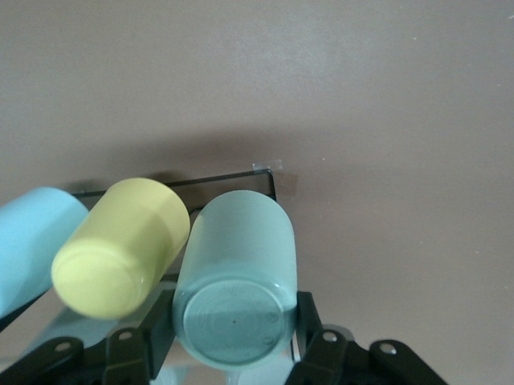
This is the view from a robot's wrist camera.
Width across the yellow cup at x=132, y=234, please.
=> Around 0.060 m.
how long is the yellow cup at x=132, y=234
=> Around 0.101 m.
